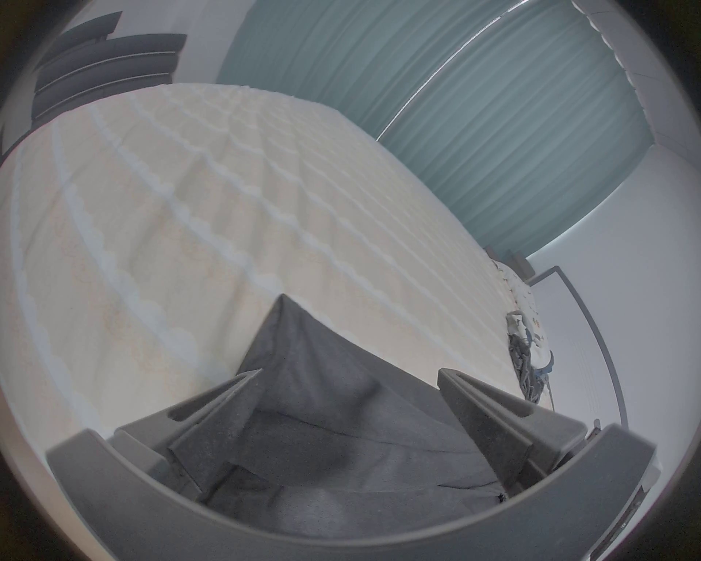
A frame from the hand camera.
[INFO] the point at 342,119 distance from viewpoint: 81.1 cm
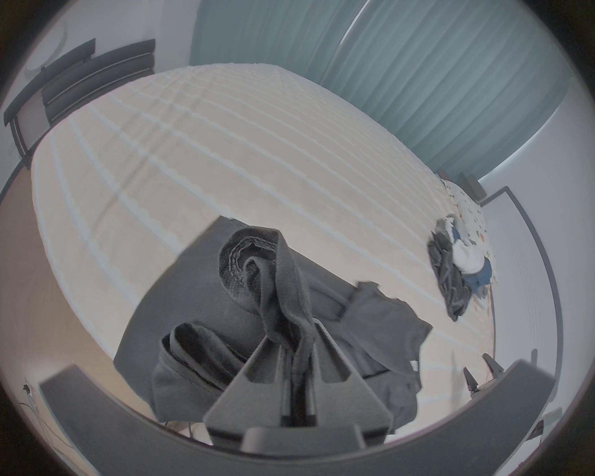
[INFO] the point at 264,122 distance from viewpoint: 34.4 cm
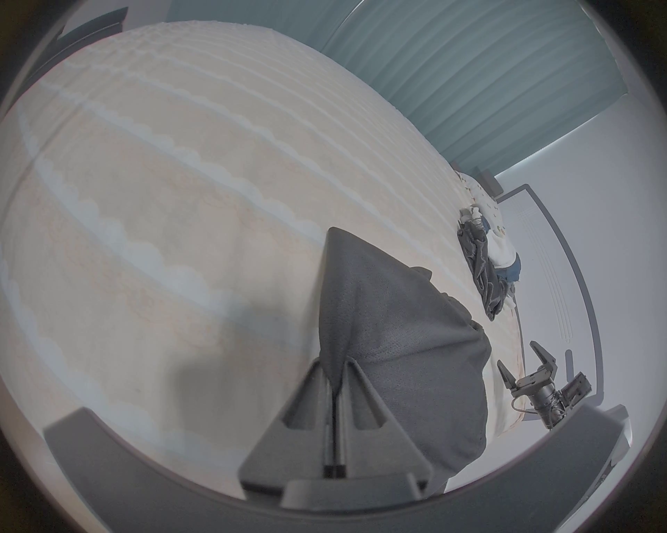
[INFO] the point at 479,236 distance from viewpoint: 36.2 cm
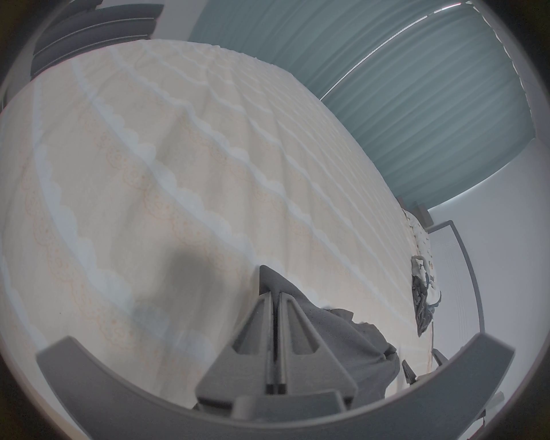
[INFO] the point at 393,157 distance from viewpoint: 113.9 cm
